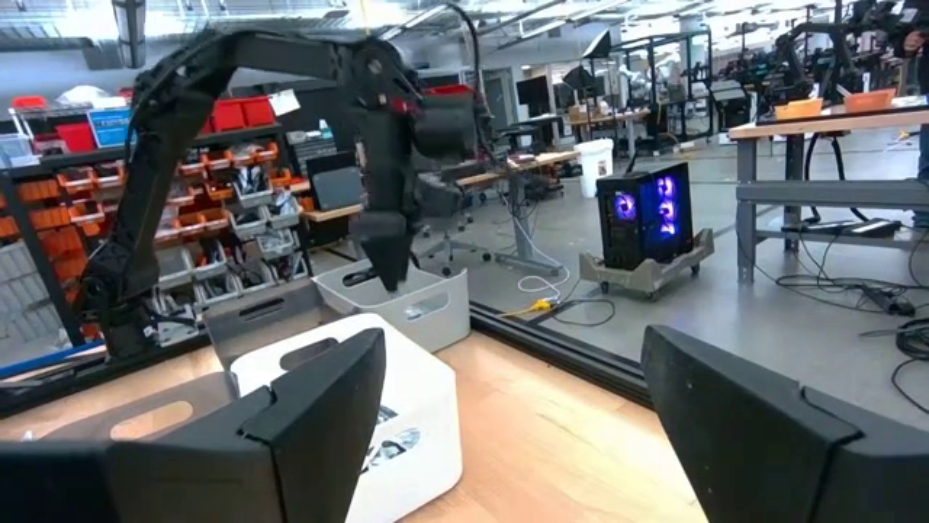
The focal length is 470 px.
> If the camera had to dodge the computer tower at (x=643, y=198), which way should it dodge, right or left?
left
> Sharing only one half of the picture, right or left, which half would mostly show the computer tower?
right
